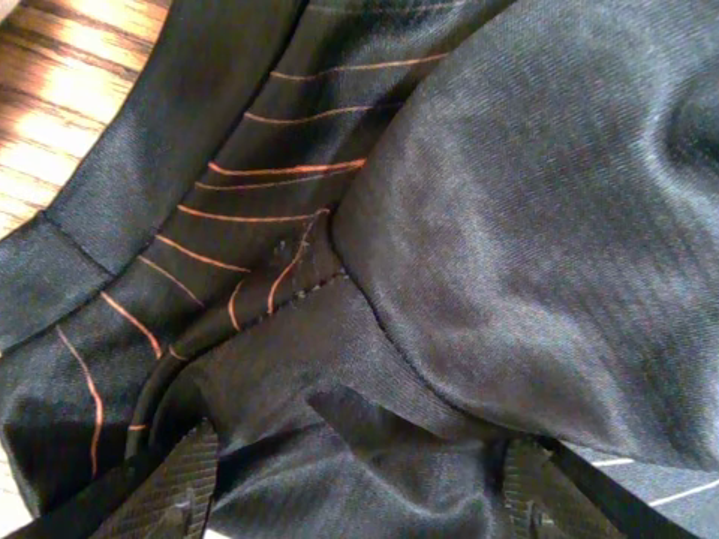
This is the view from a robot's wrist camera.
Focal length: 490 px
What's the z-distance of the point at (394, 142) from the camera?
A) 29.1 centimeters
B) 7.8 centimeters
C) 15.1 centimeters
B
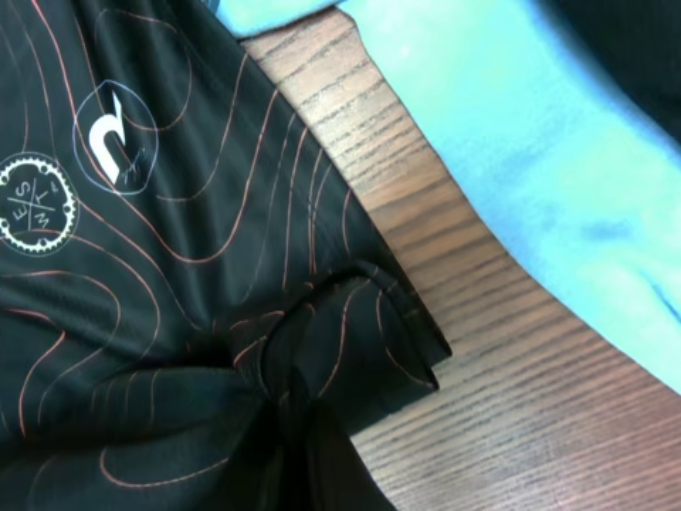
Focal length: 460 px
What's the z-distance of the point at (85, 260) from the camera?
A) 18.7 centimeters
B) 29.5 centimeters
C) 11.8 centimeters
D) 46.6 centimeters
A
